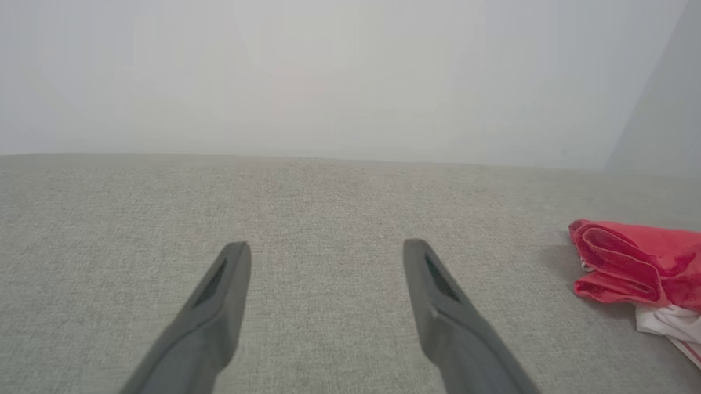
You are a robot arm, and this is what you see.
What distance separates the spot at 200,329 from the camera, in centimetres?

7.3 centimetres

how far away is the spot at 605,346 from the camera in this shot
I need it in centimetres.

24.1 centimetres

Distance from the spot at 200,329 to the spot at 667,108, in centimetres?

89.8 centimetres

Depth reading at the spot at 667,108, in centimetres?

70.7 centimetres

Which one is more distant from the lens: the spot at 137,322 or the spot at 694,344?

the spot at 694,344

